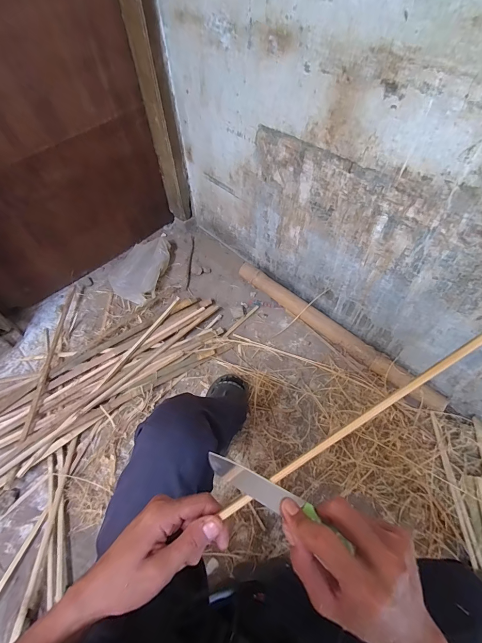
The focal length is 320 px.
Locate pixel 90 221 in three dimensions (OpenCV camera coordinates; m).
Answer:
(-0.607, -0.405, 1.280)

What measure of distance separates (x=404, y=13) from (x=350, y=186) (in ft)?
1.074

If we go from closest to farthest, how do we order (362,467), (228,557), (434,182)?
(434,182), (228,557), (362,467)

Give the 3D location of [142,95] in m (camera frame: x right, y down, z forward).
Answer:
(-0.346, -0.797, 1.118)

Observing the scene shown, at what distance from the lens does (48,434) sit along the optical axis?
99.3 cm

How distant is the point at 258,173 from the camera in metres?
1.030

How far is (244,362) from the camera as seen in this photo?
114.0cm

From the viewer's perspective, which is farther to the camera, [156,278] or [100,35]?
[156,278]

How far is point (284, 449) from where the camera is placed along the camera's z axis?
96.7 cm

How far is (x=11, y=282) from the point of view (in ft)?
3.941

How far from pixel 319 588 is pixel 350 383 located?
0.859m

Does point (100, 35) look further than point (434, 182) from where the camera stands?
Yes

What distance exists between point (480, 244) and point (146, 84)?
1110 millimetres

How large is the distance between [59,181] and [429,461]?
1458mm

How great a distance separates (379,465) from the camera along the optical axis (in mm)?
925

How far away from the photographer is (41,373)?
114.7 centimetres

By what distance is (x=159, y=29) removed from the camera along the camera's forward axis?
95.7 centimetres

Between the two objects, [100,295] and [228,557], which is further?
[100,295]

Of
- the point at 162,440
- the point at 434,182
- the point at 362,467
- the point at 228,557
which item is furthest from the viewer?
the point at 362,467

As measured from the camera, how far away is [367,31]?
593mm

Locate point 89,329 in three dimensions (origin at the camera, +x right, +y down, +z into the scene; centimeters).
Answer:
(-60.5, 3.2, 126.4)

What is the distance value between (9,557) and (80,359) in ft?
1.938

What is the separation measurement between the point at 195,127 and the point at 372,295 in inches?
33.19
